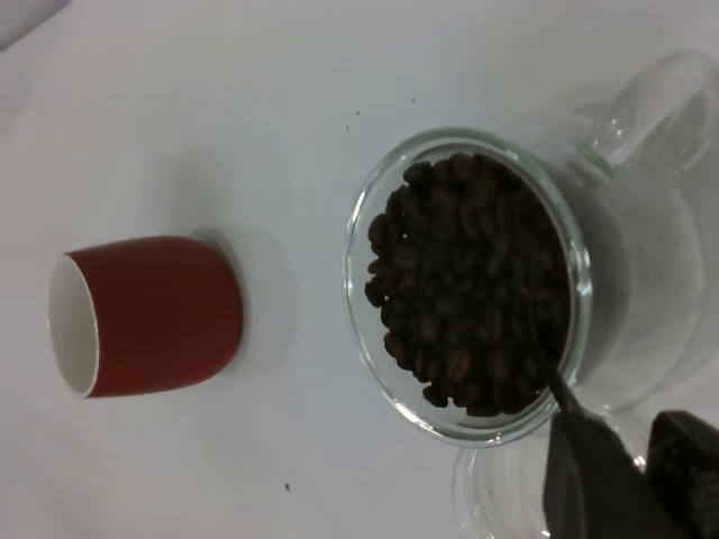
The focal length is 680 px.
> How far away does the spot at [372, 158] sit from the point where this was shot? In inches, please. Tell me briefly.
About 12.4 in.
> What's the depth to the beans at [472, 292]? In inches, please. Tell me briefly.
7.8 in, roughly.
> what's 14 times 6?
14 times 6 is 84.
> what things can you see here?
there's a red cup on its side, a glass bowl of coffee beans, a clear glass mug, another clear glass item and part of a black gripper on a white surface.
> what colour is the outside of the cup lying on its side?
dark red
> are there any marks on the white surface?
yes, there are a few small dark specks scattered on it.
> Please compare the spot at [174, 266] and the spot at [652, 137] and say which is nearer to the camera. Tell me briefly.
The spot at [652, 137], I think.
